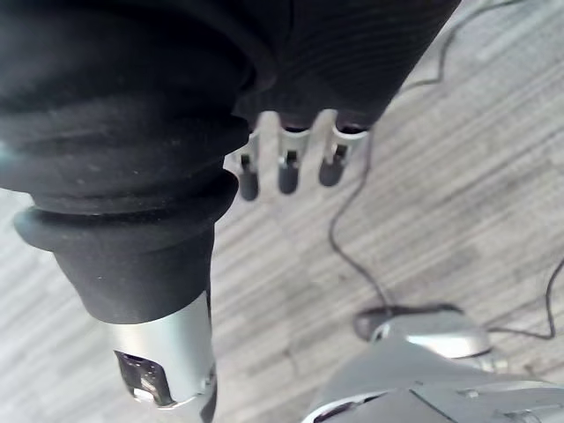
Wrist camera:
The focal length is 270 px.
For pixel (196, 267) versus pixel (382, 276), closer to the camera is pixel (196, 267).
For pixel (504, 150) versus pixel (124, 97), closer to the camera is pixel (124, 97).
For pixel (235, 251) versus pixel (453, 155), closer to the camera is pixel (453, 155).
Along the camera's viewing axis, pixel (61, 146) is 4.5 cm out.
